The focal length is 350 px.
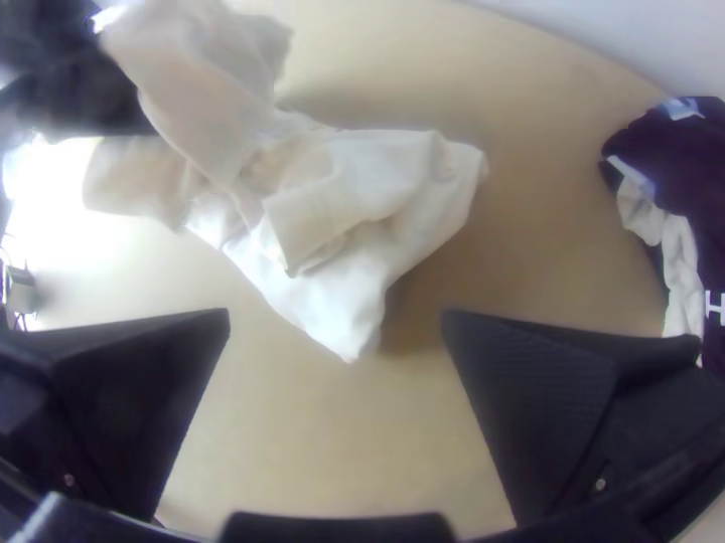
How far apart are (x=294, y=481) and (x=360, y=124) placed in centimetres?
35.5

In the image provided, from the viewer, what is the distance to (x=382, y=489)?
0.266 metres

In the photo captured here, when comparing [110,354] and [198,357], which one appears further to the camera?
[198,357]

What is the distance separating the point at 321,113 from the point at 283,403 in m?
0.292

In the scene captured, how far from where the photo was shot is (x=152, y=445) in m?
0.062

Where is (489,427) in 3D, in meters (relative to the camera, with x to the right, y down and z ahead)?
(0.035, 0.044, 0.084)

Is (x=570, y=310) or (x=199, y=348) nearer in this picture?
(x=199, y=348)

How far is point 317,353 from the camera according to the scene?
29.6 centimetres

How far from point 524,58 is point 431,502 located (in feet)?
1.489

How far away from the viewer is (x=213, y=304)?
323 mm

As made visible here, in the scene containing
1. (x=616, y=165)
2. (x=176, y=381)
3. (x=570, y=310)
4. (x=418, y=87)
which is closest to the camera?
(x=176, y=381)

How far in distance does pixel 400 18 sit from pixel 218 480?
56.7cm

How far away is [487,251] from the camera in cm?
28.1

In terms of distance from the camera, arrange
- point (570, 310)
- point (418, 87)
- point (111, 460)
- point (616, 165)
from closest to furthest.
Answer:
point (111, 460)
point (616, 165)
point (570, 310)
point (418, 87)

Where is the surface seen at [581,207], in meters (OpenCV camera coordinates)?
(0.202, -0.052, 0.268)

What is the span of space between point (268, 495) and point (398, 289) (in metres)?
0.241

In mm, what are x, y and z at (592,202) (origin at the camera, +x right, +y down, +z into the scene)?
(216, -57, 266)

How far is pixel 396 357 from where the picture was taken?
283 mm

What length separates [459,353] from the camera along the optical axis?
0.330ft

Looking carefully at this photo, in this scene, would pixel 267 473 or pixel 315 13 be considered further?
pixel 315 13

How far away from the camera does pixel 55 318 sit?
0.378 meters

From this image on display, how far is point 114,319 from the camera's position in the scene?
0.348 m

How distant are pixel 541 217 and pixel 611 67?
232 millimetres
